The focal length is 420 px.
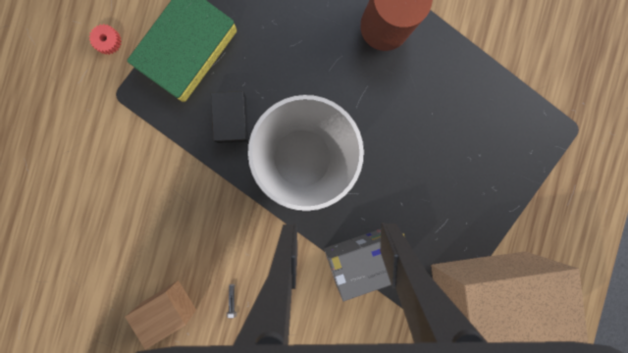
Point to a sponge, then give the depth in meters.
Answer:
(183,45), 0.390 meters

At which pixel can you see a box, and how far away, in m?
[357, 266], 0.369 m

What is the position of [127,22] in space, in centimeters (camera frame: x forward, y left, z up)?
(41.4, 18.5, 15.3)

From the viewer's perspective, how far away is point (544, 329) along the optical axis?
35.2cm

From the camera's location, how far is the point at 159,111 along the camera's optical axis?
1.361 feet

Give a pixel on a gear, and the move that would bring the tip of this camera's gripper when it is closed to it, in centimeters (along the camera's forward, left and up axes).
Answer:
(100, 37), offset (26.1, 21.5, 15.5)

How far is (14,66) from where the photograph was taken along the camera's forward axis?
40.8 cm

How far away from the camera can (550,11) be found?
0.440 m

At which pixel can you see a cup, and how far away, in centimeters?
(305,152), 41.9 centimeters

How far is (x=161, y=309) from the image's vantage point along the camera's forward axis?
37.3cm

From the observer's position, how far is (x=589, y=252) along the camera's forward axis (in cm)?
44.2

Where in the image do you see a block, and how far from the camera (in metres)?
(161, 315), 0.373 metres

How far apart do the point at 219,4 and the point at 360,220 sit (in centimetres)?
25.9

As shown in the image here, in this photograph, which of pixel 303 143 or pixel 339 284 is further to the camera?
pixel 303 143

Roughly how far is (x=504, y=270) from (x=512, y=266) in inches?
0.58

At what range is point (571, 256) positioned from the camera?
0.441 meters

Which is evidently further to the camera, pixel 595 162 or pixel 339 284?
pixel 595 162

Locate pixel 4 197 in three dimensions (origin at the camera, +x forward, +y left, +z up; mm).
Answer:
(407, 301, -21)

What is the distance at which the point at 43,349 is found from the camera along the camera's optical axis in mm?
410

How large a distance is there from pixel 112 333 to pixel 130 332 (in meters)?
0.017

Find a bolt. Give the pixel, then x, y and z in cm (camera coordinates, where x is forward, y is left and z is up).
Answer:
[231,302], at (41.3, 8.2, -12.4)

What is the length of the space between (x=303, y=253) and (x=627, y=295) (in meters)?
1.260
